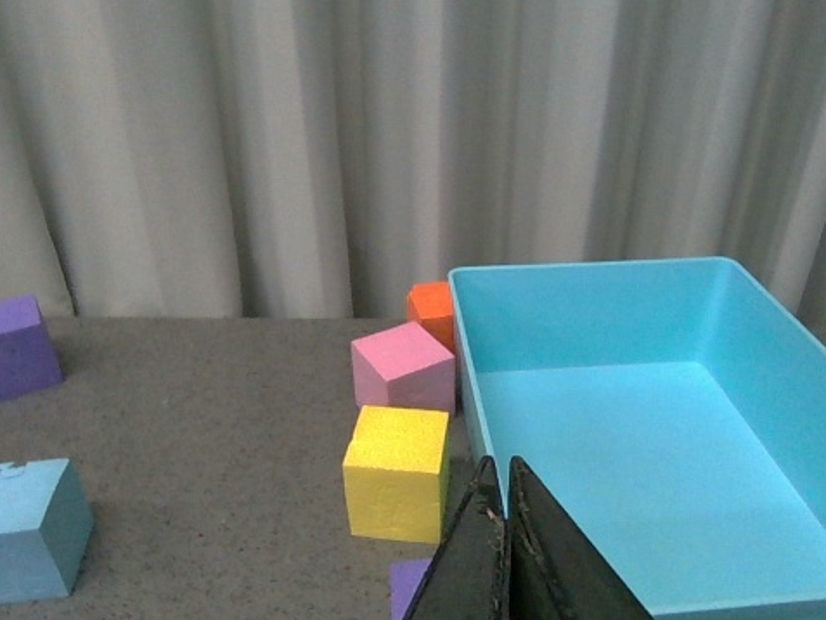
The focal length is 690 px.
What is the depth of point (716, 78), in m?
0.586
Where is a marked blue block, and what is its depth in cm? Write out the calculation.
Location: (7, 541)
Opposite edges: (3, 463), (18, 601)
Size in the image = √((18 − 3)² + (601 − 463)²) = 139 px
Actual size ≈ 8.2 cm
Distance = focal length × actual size ÷ size in the image = 690 × 8.2 ÷ 139 = 40.7 cm
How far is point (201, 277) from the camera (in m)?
0.679
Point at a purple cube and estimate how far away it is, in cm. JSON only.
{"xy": [4, 342], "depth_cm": 55.5}
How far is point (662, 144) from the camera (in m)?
0.651
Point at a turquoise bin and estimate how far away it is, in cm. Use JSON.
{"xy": [793, 536], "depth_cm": 44.8}
